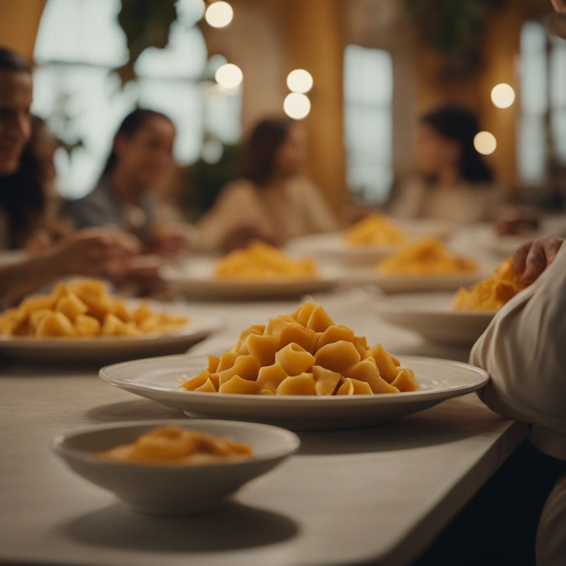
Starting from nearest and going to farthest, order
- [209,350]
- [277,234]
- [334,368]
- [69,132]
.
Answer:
[334,368]
[209,350]
[277,234]
[69,132]

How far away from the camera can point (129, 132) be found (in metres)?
4.00

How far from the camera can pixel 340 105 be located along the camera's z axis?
838 cm

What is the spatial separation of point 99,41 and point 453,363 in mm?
7072

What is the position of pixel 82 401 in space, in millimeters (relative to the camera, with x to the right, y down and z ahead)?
(-251, 147, 1070)

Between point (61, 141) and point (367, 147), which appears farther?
point (367, 147)

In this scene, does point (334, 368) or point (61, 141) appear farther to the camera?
point (61, 141)

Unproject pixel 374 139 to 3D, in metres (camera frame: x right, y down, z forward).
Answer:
(1.03, -1.62, 9.66)

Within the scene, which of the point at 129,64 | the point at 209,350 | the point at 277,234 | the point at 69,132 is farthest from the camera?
the point at 69,132

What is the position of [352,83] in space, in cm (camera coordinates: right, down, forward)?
(75, -215, 924)

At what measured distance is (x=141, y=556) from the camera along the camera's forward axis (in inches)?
22.1

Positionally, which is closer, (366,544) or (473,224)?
(366,544)

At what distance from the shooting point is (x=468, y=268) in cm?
224

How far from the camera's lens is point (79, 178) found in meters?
7.39

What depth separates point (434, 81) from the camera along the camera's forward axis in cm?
978

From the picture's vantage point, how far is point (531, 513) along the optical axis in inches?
55.0

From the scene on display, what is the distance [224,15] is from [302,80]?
2.28 meters

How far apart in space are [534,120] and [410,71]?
1.49 metres

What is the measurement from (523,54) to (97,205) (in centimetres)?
708

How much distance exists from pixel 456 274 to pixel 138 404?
51.5 inches

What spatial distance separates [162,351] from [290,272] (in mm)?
981

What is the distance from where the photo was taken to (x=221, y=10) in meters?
4.13

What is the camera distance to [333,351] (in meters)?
0.89
